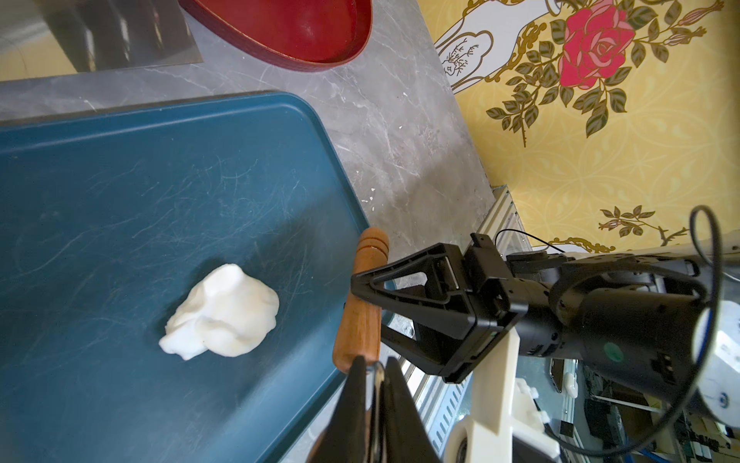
Measured across, the dough at (222, 311) comes to 6.0 cm.
The dough at (222, 311) and the tray at (120, 180) are 11.2 cm apart.
